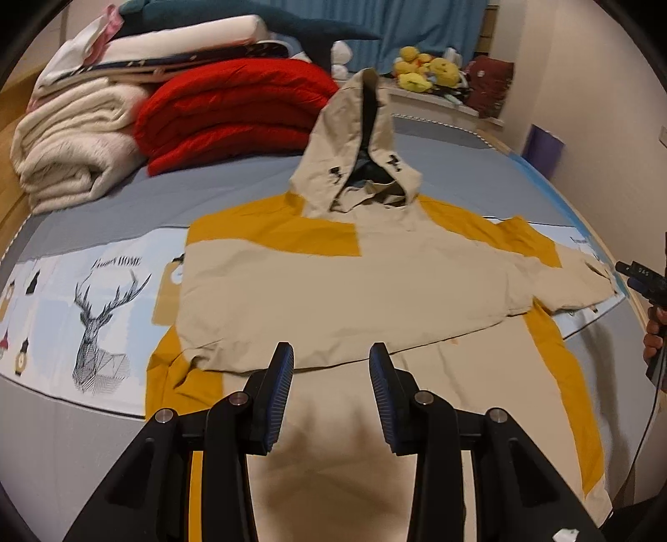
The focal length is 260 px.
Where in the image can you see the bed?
[104,200]

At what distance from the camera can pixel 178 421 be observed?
65 mm

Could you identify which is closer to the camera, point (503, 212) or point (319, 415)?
point (319, 415)

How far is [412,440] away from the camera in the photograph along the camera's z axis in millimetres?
64

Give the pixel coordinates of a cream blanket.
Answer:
(71,142)

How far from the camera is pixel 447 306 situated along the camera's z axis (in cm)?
32.3

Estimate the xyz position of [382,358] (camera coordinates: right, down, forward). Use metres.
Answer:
(0.021, 0.032, 0.104)

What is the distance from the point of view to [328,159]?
1.481 ft

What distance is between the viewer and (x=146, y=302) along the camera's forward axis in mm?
294

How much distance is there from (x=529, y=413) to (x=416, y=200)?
0.392m

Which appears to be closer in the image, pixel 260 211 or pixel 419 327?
pixel 419 327

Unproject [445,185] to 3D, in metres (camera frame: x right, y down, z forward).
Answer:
(0.287, -0.245, 0.570)

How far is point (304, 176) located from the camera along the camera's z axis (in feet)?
1.329

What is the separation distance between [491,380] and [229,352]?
0.305m

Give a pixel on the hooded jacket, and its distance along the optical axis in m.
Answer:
[346, 292], 0.317 m

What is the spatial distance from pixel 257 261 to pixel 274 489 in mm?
265

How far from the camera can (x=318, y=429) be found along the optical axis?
0.701 feet

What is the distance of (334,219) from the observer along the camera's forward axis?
1.305ft

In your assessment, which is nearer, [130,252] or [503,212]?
[130,252]

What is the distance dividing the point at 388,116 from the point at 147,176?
1.971ft

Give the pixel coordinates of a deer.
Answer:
(100, 317)

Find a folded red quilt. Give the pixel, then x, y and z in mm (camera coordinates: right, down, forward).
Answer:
(234, 113), at (-221, -381, 453)

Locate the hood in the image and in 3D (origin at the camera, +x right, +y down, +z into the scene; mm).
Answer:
(359, 142), at (51, -269, 437)
